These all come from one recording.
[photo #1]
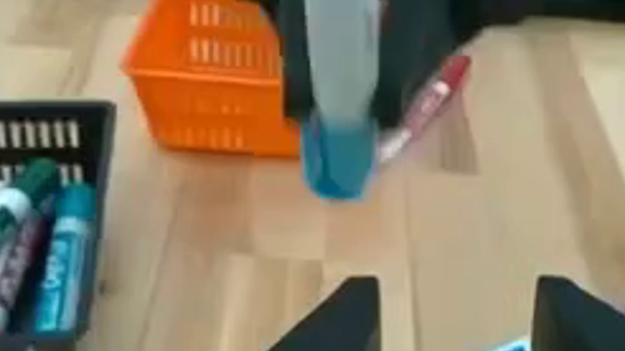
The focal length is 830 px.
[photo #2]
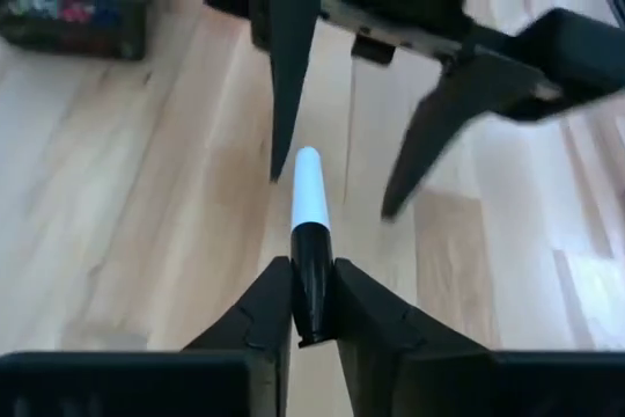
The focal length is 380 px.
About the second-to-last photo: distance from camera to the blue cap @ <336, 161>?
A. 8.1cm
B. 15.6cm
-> B
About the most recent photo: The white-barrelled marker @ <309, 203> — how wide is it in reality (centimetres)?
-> 1.1cm.
